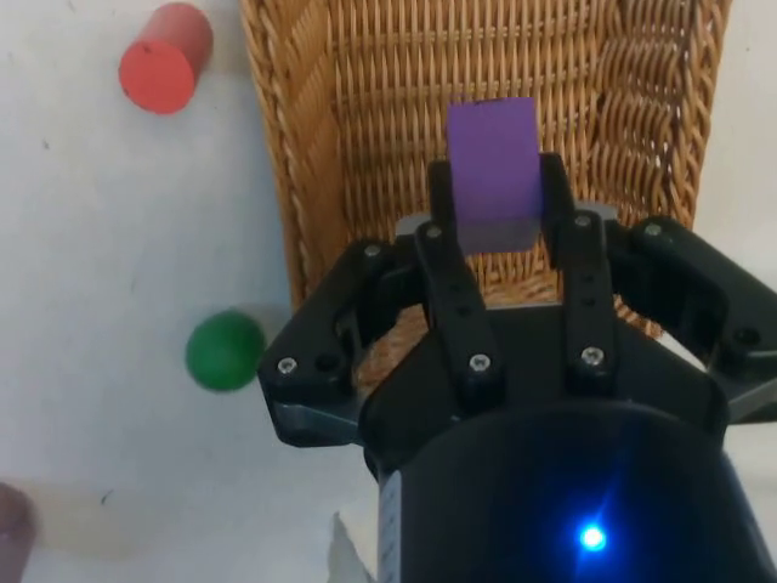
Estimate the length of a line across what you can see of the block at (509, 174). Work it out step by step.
Actual span ~ 2.5 cm
Edges: (452, 180), (540, 172)
Span in the image = sqrt((540 - 452)**2 + (180 - 172)**2) = 88 px
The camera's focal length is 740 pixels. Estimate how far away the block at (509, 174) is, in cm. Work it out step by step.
Distance = focal length * actual span / span in the image = 740 * 2.5 / 88 = 21.0 cm
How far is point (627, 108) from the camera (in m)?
0.345
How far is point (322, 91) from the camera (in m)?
0.331
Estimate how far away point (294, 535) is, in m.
0.536
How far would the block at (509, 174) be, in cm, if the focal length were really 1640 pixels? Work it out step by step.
Distance = focal length * actual span / span in the image = 1640 * 2.5 / 88 = 46.6 cm
